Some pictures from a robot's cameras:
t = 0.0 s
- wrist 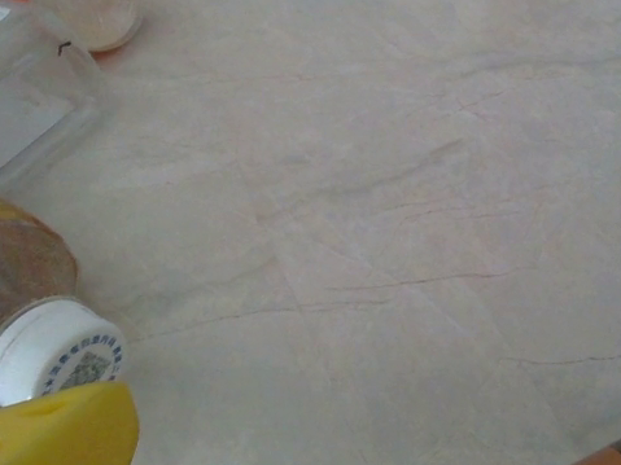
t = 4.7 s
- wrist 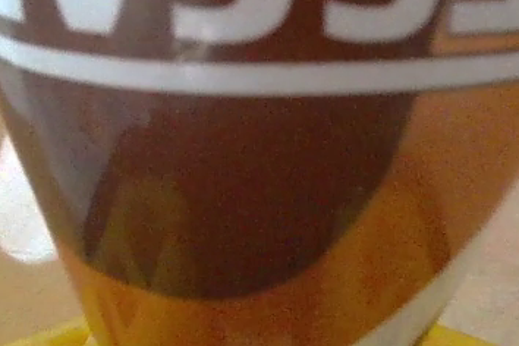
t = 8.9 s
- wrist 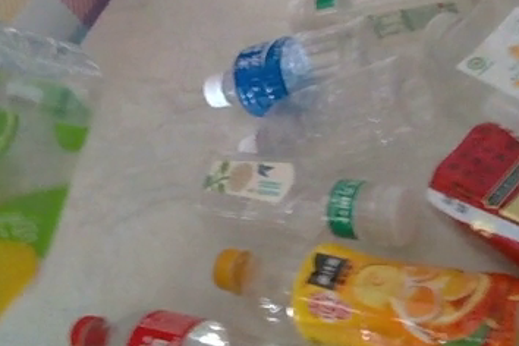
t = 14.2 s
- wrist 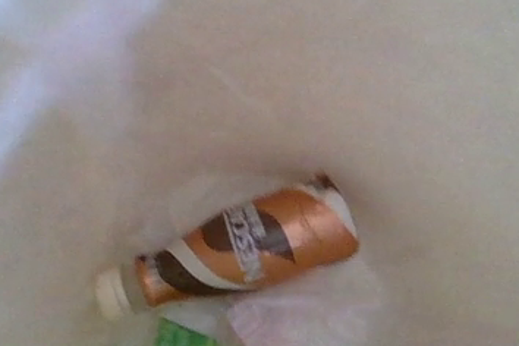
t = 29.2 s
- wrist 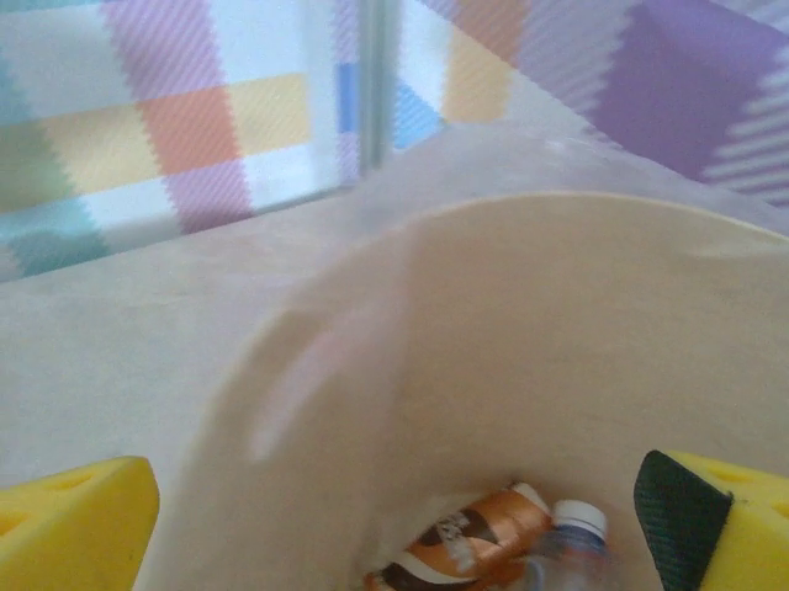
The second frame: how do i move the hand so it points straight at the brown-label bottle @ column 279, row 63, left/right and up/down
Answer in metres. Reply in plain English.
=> Before approaching the brown-label bottle @ column 279, row 63, the arm must first move 0.003 m to the right and 0.056 m up.
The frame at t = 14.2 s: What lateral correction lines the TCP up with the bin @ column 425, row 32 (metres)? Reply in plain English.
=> The arm's lateral step to align the jaws with the bin @ column 425, row 32 is 0.071 m to the right.
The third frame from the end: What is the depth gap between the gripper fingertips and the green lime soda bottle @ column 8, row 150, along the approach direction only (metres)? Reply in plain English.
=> The along-axis distance from the fingertips to the green lime soda bottle @ column 8, row 150 works out to 0.147 m.
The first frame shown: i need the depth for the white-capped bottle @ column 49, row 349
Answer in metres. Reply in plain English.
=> The white-capped bottle @ column 49, row 349 lies at roughly 0.128 m from the camera.
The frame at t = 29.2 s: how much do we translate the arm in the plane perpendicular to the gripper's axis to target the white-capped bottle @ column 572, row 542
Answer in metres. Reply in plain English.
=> The alignment correction needed for the white-capped bottle @ column 572, row 542 in the gripper's own frame is 0.117 m to the right and 0.207 m down.
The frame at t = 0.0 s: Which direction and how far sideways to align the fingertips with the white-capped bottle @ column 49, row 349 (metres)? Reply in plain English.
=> The side offset from the fingertips to the white-capped bottle @ column 49, row 349 works out to 0.085 m to the left.
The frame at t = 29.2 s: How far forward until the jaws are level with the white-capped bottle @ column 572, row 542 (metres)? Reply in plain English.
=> Counting only the direction the gripper points, the white-capped bottle @ column 572, row 542 is ahead of the jaw tips by 0.141 m.
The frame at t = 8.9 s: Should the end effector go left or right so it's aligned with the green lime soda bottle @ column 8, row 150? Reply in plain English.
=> The green lime soda bottle @ column 8, row 150 lies to the gripper's left.
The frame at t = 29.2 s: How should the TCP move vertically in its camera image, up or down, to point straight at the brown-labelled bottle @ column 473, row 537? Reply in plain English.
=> In image space, the end effector points at the brown-labelled bottle @ column 473, row 537 after moving down.
